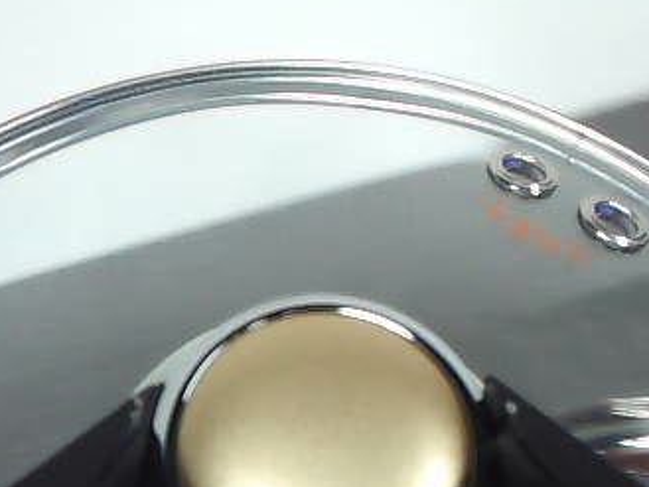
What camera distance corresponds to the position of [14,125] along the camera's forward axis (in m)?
0.25

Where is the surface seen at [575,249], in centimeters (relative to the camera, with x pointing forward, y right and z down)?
(72.3, 20.2, 0.5)

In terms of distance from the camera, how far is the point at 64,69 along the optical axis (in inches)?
27.62

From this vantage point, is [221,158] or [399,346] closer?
[399,346]

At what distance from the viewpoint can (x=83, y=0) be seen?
67.9 cm

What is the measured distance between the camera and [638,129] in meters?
0.85

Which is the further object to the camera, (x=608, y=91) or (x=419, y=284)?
(x=608, y=91)

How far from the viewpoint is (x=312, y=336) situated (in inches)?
4.30

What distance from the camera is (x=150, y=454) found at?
107 mm

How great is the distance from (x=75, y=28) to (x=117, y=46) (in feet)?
0.11

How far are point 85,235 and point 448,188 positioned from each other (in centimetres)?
33.3

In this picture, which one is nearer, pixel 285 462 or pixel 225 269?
pixel 285 462

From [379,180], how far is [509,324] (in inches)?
9.55

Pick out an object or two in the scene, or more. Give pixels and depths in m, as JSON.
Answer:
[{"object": "lid", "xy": [267, 271], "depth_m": 0.769}]

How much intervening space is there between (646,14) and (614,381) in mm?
393

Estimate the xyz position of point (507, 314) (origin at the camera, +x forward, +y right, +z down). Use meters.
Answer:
(0.673, 0.138, 0.053)

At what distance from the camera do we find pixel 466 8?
2.543 feet

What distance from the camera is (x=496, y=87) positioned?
829 millimetres
